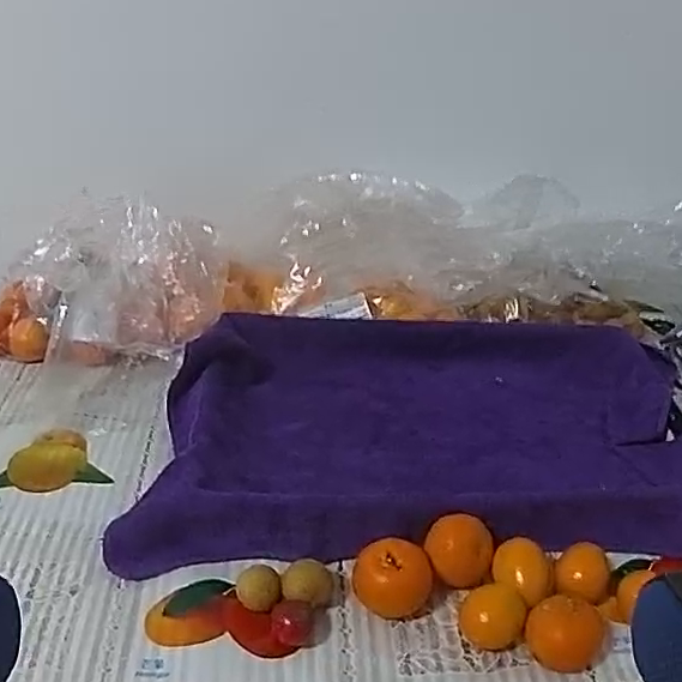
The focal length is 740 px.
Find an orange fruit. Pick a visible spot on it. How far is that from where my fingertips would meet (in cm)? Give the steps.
Where the fingertips would meet: at (326, 556), depth ≈ 13.1 cm
Orange fruit: at (456, 542), depth ≈ 37.9 cm
Forward = object depth − fingertip depth = 37.9 − 13.1 = 24.8 cm
Right of the fingertips ≈ 6.8 cm
Down from the fingertips ≈ 5.9 cm
Distance = √(forward² + right² + down²) = √(24.8² + 6.8² + 5.9²) = 26.4 cm
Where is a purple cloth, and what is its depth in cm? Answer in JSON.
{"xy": [315, 434], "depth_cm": 50.0}
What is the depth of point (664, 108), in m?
0.61
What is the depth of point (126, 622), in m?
0.36
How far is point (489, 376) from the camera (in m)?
0.57
